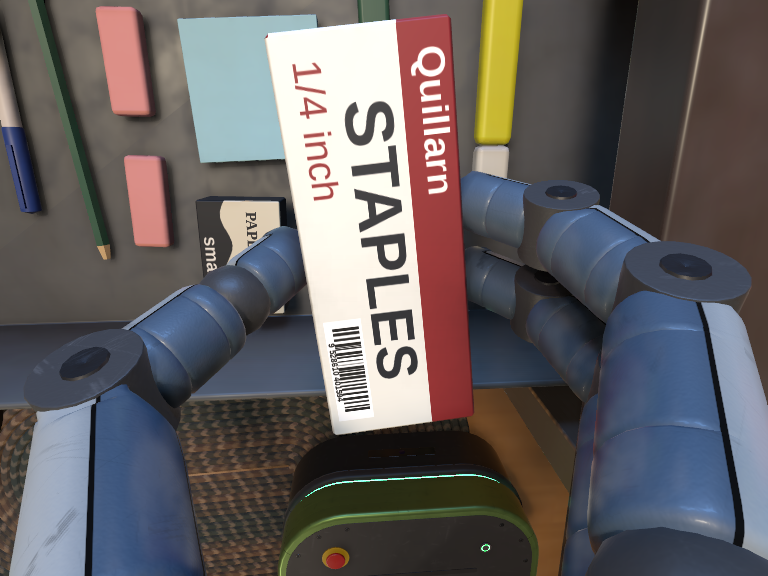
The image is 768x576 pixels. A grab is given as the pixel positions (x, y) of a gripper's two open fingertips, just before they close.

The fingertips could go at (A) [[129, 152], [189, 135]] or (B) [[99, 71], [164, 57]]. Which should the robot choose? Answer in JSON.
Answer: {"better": "B", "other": "misses"}

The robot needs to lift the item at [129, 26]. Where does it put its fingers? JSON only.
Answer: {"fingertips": [[92, 63], [170, 64]]}

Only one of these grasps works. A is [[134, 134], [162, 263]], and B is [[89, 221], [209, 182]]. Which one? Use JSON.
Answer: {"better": "A", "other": "blocked"}

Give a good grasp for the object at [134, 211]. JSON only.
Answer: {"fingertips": [[117, 200], [189, 201]]}

